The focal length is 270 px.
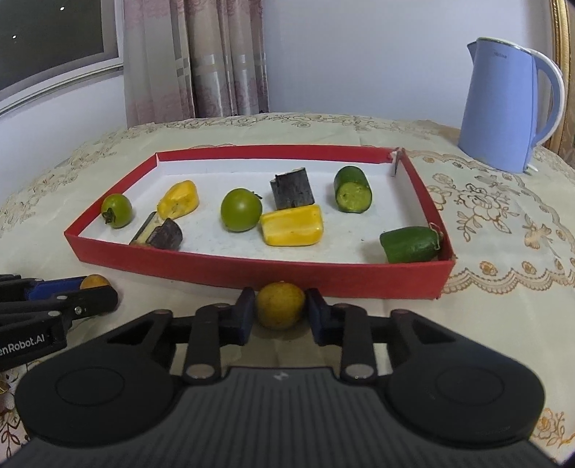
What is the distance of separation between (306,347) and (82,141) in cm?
103.6

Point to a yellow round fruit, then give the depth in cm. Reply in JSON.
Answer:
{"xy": [280, 308], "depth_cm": 13.4}

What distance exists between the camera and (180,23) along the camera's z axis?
667 mm

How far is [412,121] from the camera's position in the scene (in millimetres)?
565

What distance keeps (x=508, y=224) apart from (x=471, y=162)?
0.581ft

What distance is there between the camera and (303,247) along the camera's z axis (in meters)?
0.215

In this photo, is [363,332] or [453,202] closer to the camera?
[363,332]

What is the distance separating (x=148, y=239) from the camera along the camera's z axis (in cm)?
17.7

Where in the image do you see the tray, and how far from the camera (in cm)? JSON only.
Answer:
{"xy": [252, 270], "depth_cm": 16.2}

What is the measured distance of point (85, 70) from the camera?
0.630m

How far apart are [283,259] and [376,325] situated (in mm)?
121

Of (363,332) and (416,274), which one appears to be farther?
(416,274)

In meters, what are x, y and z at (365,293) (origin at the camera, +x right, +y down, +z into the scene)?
(0.049, 0.037, 0.164)

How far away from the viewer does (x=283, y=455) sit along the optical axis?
35 mm

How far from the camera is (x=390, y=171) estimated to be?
299 millimetres

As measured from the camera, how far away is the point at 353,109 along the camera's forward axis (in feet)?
3.541

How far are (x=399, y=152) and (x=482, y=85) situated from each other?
26.8 cm

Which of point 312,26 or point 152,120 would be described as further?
point 312,26

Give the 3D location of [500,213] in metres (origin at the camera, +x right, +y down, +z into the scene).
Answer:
(0.246, -0.022, 0.242)
